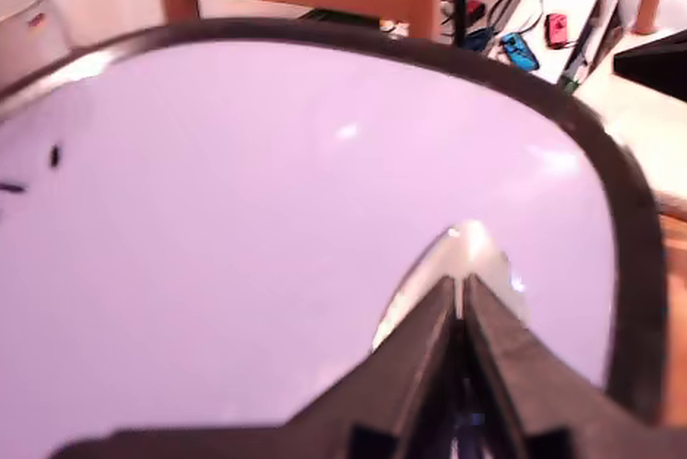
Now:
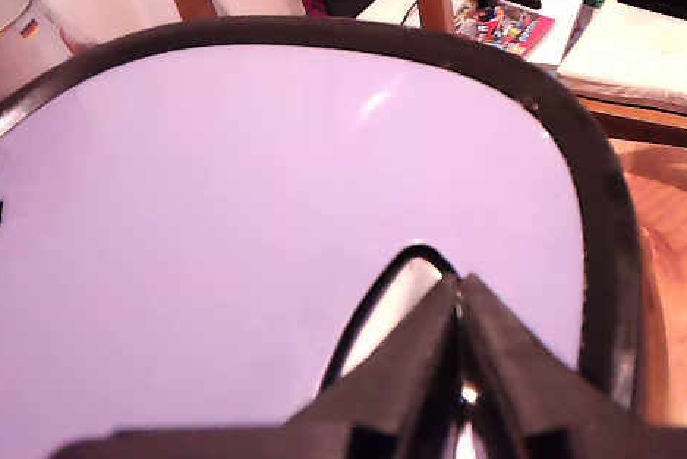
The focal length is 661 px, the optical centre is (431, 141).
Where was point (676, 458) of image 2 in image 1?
on the gripper
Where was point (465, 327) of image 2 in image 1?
on the gripper
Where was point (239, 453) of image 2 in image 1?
on the gripper
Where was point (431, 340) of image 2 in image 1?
on the gripper
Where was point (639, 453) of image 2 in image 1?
on the gripper
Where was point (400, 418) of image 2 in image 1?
on the gripper
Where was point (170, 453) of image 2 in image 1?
on the gripper
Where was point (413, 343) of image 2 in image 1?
on the gripper
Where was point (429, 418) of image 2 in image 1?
on the gripper
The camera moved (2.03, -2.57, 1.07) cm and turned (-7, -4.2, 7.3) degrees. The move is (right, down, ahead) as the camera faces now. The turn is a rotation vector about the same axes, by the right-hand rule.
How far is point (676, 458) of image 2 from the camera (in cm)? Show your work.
In image 1: it moves with the camera, so can't triangulate
Depth by eye ≈ 5.4 cm
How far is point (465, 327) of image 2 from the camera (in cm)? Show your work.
In image 1: it moves with the camera, so can't triangulate
Depth by eye ≈ 11.6 cm
